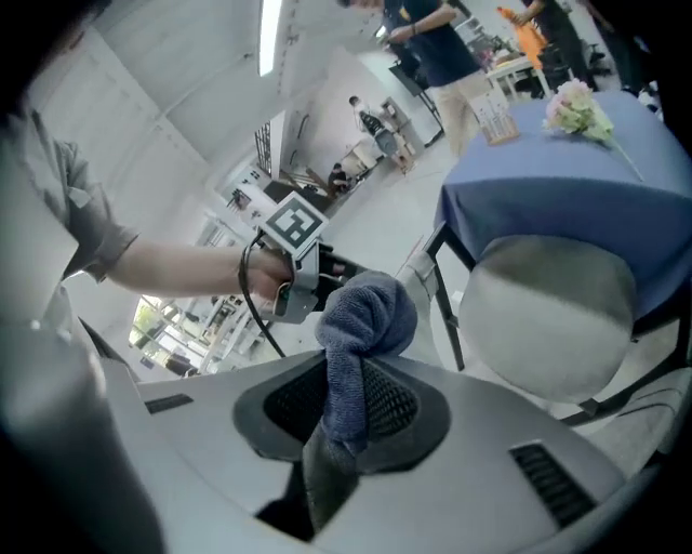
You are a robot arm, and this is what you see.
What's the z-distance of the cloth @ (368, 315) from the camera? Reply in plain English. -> Somewhere near 3.9in.
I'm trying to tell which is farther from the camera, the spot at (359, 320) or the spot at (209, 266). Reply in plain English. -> The farther one is the spot at (209, 266).
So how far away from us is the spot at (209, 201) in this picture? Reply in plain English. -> Depth: 91.3in.
